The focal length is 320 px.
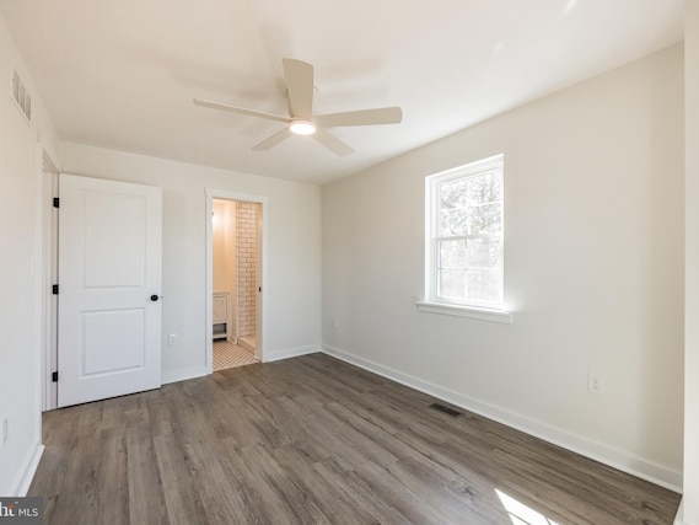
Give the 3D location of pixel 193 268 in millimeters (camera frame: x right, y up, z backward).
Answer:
(-1841, -75, -3827)

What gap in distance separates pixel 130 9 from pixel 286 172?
2.63 m

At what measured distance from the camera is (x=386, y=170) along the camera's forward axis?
3.76 meters

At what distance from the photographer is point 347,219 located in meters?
4.38

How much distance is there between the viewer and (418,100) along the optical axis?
92.3 inches

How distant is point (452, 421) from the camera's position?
266 cm

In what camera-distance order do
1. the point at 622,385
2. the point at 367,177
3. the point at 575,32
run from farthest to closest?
the point at 367,177, the point at 622,385, the point at 575,32

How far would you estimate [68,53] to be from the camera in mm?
1841

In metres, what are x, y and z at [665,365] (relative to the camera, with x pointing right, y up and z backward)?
(1.81, -0.59, -1.84)

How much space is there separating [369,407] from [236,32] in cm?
291

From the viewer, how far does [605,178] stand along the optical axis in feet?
6.76

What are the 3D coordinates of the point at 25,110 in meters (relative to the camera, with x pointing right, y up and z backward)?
(-1.90, 0.89, -1.90)

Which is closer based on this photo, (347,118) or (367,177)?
(347,118)

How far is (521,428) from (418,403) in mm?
861

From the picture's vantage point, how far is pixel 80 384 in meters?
3.04

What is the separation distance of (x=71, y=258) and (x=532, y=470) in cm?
409

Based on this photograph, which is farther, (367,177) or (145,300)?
(367,177)

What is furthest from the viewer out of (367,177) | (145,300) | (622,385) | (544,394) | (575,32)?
(367,177)

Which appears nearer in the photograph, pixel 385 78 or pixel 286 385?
pixel 385 78

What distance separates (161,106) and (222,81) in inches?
26.3

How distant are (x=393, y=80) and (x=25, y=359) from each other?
283 cm

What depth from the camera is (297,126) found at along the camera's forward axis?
2043mm

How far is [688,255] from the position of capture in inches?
57.1
